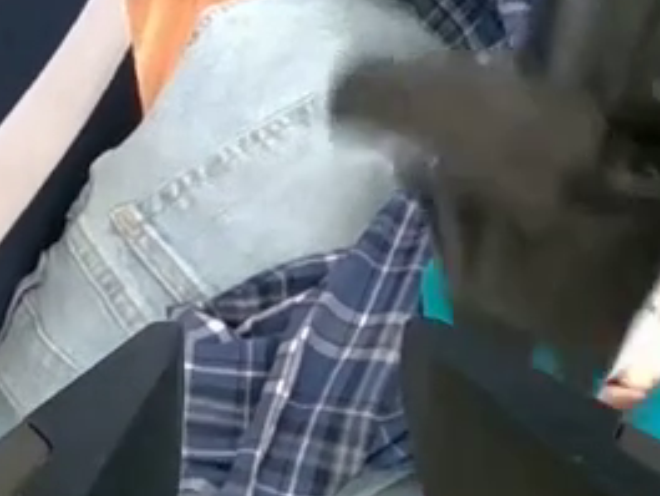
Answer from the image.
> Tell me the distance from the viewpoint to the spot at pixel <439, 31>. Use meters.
0.479 meters.
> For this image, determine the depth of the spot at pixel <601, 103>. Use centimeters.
23.0 centimeters.
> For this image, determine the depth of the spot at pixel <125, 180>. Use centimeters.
42.1 centimeters.
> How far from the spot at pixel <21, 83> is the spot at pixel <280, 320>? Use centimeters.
16.9 centimeters.
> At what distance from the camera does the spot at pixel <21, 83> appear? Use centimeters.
37.3 centimeters.
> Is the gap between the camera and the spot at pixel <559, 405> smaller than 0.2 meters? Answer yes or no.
Yes.
